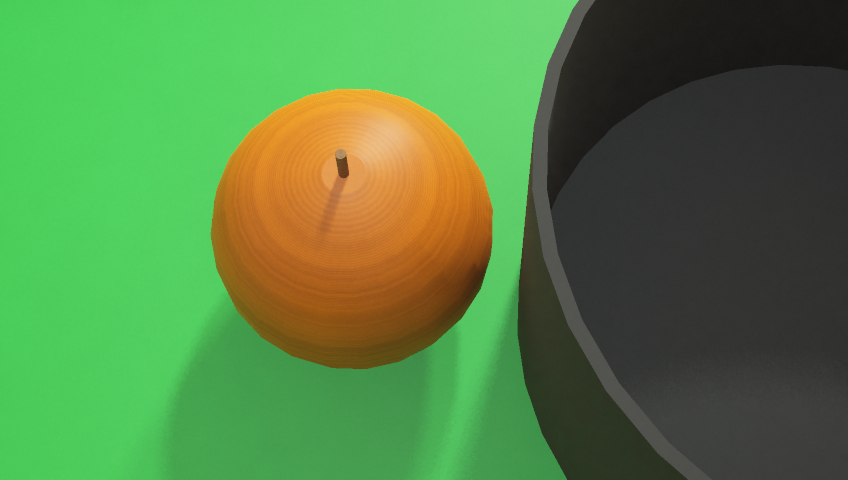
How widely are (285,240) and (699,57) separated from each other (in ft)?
0.458

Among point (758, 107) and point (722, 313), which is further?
point (758, 107)

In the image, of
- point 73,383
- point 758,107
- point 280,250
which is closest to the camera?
point 280,250

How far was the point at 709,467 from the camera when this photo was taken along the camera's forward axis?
12.54 inches

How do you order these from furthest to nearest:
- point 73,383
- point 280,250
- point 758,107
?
point 758,107 → point 73,383 → point 280,250

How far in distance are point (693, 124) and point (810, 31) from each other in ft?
0.135

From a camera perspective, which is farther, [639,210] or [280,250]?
[639,210]

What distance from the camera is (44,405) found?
0.331 meters

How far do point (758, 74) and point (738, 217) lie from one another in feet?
0.154

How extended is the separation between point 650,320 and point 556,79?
9.9 cm

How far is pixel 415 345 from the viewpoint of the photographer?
0.300 m

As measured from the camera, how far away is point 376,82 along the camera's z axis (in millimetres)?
367

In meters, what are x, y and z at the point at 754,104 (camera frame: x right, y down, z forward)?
(0.097, -0.040, 0.359)

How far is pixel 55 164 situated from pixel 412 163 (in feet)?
0.417

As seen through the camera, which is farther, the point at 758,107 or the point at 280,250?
the point at 758,107

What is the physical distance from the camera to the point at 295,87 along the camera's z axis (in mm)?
367

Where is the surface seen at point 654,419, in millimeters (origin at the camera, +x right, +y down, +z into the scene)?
(61, 47, 323)

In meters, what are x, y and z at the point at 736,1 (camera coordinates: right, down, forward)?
(0.083, -0.064, 0.327)

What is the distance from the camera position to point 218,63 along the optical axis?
37.1 cm

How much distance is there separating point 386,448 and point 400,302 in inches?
2.26

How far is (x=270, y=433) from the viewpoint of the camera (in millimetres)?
327

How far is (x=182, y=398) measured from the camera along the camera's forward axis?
0.331 meters

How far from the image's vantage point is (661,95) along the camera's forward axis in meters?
0.360
